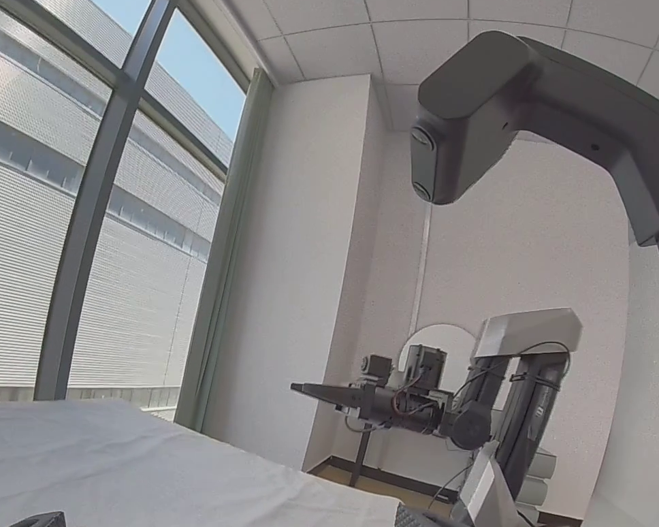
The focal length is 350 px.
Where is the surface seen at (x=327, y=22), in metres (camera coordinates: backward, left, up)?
(-2.303, -0.072, 1.655)

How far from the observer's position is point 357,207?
2466 mm

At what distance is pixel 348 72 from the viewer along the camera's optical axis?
275.1 cm

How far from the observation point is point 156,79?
1.897 m

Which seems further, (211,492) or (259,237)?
(259,237)

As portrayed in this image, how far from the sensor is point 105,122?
1543mm

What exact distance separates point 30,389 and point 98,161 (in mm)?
1152

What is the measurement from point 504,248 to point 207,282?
2.257 meters

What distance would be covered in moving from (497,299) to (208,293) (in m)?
2.129

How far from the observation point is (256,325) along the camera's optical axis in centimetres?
224.4

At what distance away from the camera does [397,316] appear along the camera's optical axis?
283.8 centimetres

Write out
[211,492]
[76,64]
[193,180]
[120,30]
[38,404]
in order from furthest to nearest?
[193,180] → [120,30] → [76,64] → [38,404] → [211,492]

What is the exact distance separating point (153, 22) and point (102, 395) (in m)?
2.153

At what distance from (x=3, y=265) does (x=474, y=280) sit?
117.75 inches

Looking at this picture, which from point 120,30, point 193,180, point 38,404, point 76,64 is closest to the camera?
point 38,404

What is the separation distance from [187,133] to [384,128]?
185.9cm

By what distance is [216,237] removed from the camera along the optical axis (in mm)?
2260

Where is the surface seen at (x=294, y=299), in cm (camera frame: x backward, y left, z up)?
(-226.9, 22.1, -23.0)

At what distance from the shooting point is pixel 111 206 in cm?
154.0

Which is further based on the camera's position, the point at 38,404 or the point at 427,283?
the point at 427,283

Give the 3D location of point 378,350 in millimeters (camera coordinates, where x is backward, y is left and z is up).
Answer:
(-2704, -392, -647)

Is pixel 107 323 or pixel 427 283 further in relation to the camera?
pixel 427 283

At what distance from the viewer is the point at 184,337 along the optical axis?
2.085 metres
